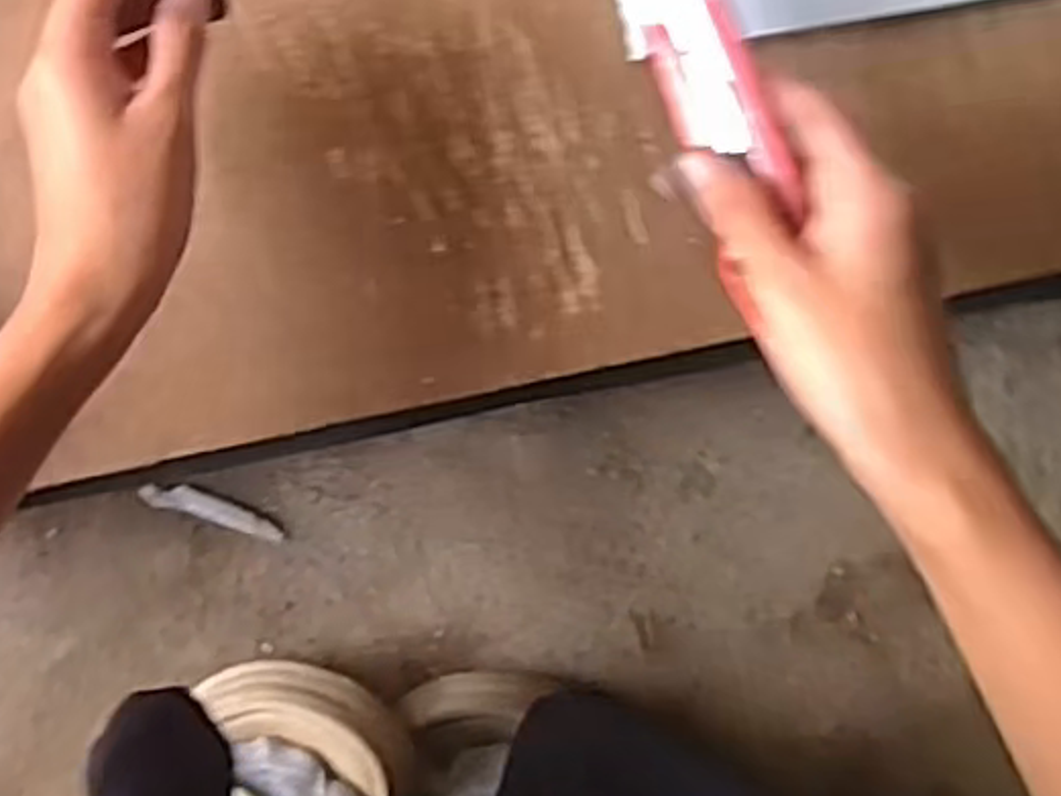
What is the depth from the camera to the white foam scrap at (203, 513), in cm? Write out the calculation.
Opposite edges: (141, 487), (286, 534)
Real span across the view ≈ 6.7 cm
Apparent span = √((286 − 141)² + (534 − 487)²) = 152 px
Focal length ≈ 1200 px
Depth = focal length × real span ÷ apparent span = 1200 × 6.7 ÷ 152 = 52.9 cm
